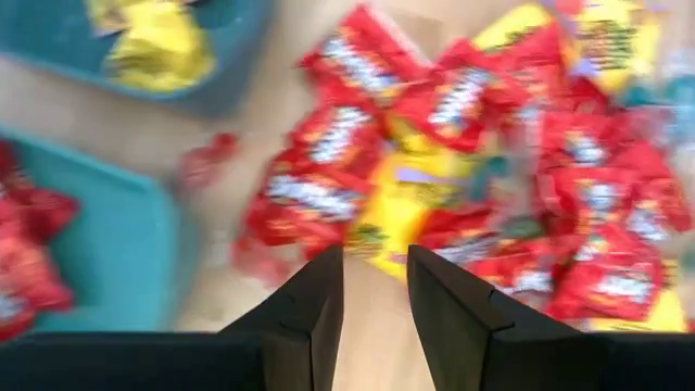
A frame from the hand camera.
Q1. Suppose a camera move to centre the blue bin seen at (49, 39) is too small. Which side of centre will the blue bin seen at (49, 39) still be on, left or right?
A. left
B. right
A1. A

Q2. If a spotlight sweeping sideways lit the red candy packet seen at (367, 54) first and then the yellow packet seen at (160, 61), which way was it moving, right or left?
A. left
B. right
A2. A

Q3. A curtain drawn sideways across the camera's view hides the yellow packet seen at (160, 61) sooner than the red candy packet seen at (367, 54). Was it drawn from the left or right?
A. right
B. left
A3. B

